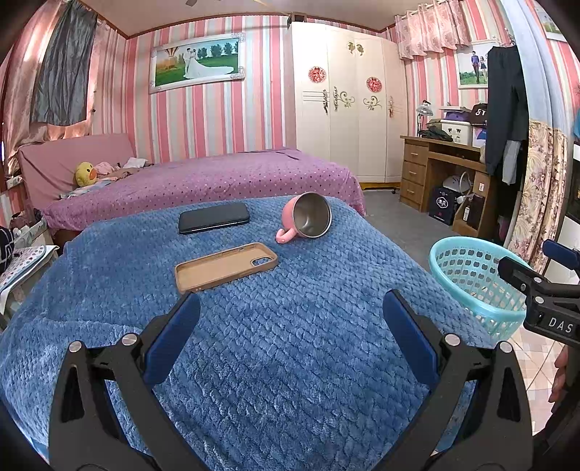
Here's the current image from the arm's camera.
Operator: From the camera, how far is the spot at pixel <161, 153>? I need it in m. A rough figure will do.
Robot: 2.6 m
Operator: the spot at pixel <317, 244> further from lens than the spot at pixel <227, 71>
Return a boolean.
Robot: false
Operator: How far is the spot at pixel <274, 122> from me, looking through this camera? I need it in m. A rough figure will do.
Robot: 2.7 m
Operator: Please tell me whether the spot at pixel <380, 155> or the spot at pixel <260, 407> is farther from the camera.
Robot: the spot at pixel <380, 155>
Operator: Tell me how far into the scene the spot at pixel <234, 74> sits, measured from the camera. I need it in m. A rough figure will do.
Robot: 2.3 m
